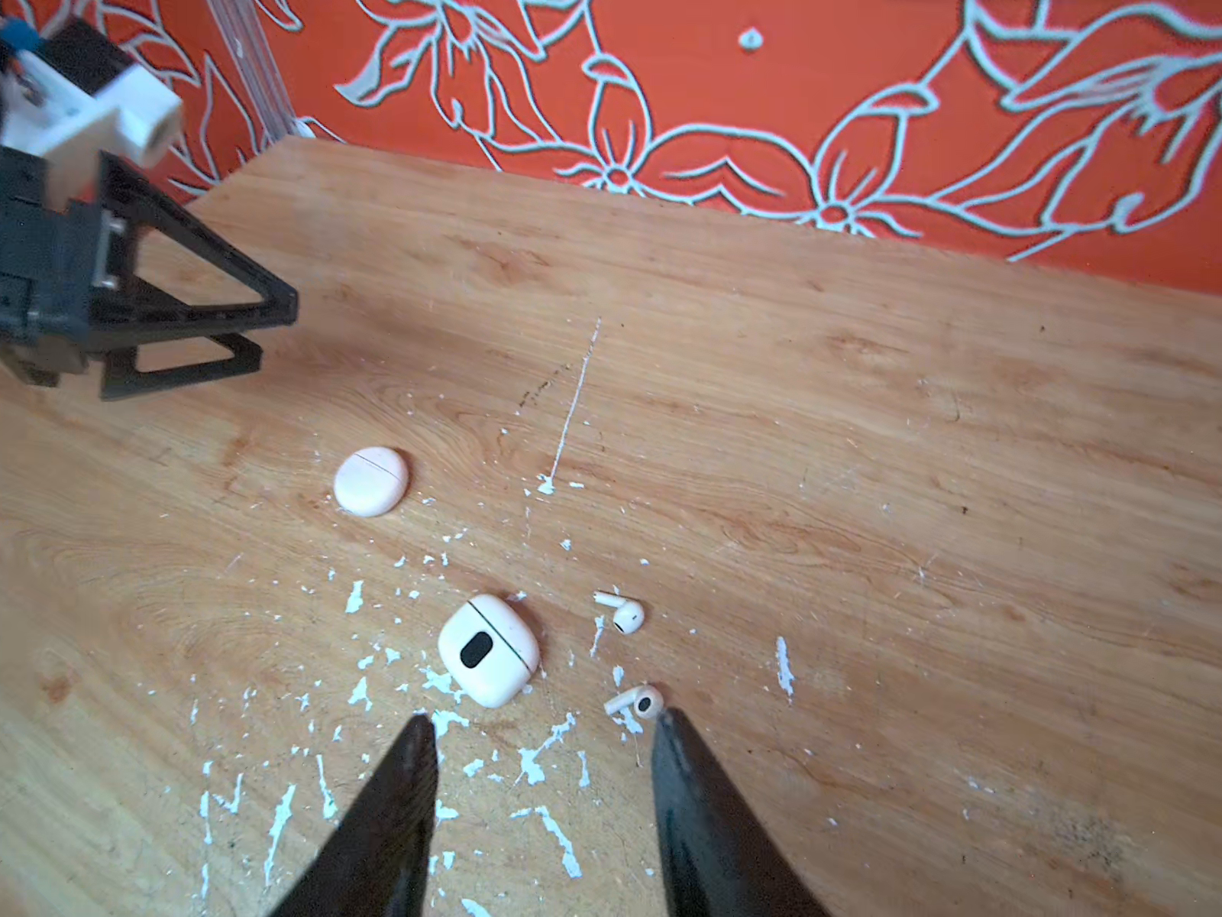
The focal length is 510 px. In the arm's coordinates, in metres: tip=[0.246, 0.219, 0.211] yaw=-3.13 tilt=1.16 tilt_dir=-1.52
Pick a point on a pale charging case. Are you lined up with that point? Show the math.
Pale charging case: at (485, 641)
Where the gripper would land if it went straight down: (591, 842)
Offset right in the image ≈ -0.053 m
Offset up in the image ≈ 0.082 m
Image right, in the arm's axes = (cos(yaw), sin(yaw)) = (cos(-3.13), sin(-3.13)) = (-1.000, -0.012)
Image up, in the arm's axes = (-sin(yaw), cos(yaw)) = (0.012, -1.000)
Move = offset right × image right + offset up × image up = -0.053 × (-1.000, -0.012) + 0.082 × (0.012, -1.000) = (0.054, -0.081) m
New position = tip + move = (0.246, 0.219) + (0.054, -0.081) = (0.300, 0.138) m
Distance to move = √(0.054² + (-0.081)²) = 0.097 m
Lined up (within 0.02 m)? 0.097 ≥ 0.02, so no
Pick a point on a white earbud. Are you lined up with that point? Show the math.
White earbud: at (643, 698)
Where the gripper would land if it went straight down: (591, 842)
Offset right in the image ≈ 0.030 m
Offset up in the image ≈ 0.057 m
Image right, in the arm's axes = (cos(yaw), sin(yaw)) = (cos(-3.13), sin(-3.13)) = (-1.000, -0.012)
Image up, in the arm's axes = (-sin(yaw), cos(yaw)) = (0.012, -1.000)
Move = offset right × image right + offset up × image up = 0.030 × (-1.000, -0.012) + 0.057 × (0.012, -1.000) = (-0.029, -0.057) m
New position = tip + move = (0.246, 0.219) + (-0.029, -0.057) = (0.217, 0.162) m
Distance to move = √((-0.029)² + (-0.057)²) = 0.064 m
Lined up (within 0.02 m)? 0.064 ≥ 0.02, so no
